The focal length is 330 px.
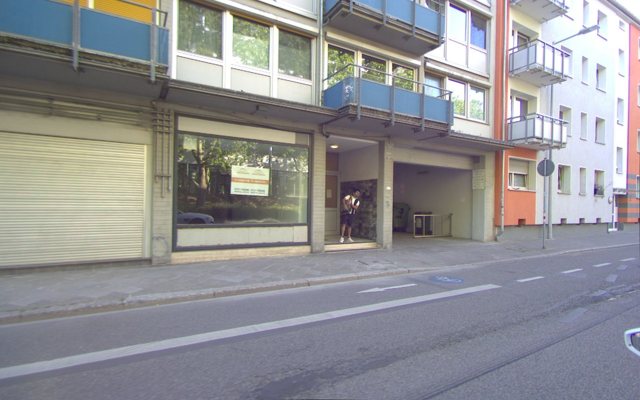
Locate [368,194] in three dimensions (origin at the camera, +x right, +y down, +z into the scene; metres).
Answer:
(1.56, -0.26, 11.10)

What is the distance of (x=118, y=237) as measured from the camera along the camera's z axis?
706cm

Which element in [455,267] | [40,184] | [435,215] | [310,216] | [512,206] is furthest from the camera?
[435,215]

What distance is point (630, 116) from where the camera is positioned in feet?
66.5

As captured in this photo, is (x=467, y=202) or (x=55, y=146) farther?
(x=467, y=202)

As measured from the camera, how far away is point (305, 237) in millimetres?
9325

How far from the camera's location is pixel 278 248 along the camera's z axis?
8877mm

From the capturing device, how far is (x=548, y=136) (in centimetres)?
1329

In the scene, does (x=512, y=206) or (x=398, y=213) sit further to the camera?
(x=398, y=213)

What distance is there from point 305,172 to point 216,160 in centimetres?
518

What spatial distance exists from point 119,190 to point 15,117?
2099 millimetres

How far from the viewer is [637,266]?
862 centimetres

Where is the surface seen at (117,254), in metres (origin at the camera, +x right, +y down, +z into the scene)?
(-4.37, 1.08, 7.01)

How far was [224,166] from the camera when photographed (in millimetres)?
14934

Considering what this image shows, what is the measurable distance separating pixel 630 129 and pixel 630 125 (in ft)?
0.88

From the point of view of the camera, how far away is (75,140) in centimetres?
662

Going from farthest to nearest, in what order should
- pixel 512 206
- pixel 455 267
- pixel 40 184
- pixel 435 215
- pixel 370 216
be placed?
pixel 435 215 > pixel 512 206 > pixel 370 216 > pixel 455 267 > pixel 40 184

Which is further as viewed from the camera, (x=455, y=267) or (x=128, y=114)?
(x=455, y=267)

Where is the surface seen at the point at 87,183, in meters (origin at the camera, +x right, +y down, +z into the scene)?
(-4.83, -0.37, 6.74)

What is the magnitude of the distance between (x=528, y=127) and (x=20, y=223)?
51.0ft

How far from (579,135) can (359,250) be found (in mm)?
15202

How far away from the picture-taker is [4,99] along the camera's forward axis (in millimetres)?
6021

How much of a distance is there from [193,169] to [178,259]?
1134 centimetres
